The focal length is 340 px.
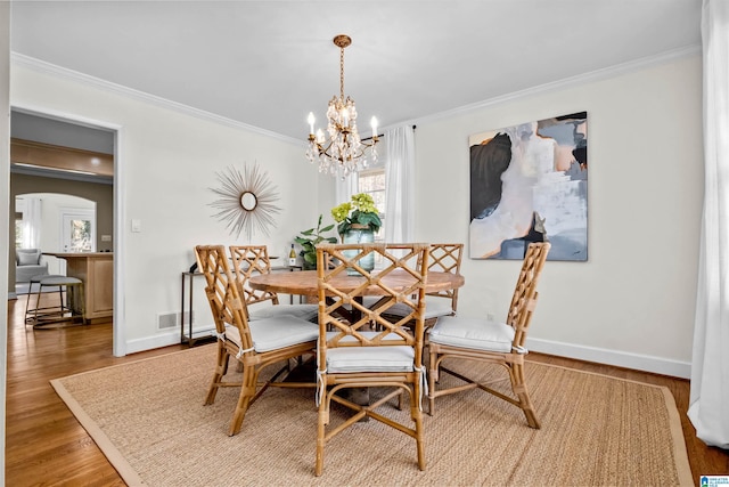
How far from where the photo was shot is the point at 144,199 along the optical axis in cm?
334

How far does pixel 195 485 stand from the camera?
143cm

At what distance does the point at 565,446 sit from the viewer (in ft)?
5.52

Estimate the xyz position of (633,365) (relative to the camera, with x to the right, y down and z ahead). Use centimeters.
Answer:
(218, 99, 278)

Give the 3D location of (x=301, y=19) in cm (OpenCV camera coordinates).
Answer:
(-40, -142, 219)

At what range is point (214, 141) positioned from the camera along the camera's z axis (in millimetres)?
3887

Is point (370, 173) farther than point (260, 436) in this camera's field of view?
Yes

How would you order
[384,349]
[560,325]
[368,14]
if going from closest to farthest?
[384,349] → [368,14] → [560,325]

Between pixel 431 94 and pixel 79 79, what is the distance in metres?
3.08

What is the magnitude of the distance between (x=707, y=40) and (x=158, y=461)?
11.9 ft

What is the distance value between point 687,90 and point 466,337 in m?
2.58

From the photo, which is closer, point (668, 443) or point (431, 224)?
point (668, 443)

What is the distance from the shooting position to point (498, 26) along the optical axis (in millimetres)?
2275

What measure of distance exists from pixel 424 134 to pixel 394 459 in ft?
10.9

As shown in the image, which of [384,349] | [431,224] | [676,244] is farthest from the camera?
[431,224]

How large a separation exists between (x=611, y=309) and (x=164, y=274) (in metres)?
4.17

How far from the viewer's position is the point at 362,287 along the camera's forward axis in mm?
1554

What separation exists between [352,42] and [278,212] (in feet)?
8.50

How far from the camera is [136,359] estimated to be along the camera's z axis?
3.04 meters

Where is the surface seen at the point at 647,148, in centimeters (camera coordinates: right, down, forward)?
(225, -75, 273)

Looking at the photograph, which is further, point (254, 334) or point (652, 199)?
point (652, 199)

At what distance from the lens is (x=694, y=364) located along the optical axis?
1.97 metres

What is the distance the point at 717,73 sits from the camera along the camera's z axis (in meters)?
1.83
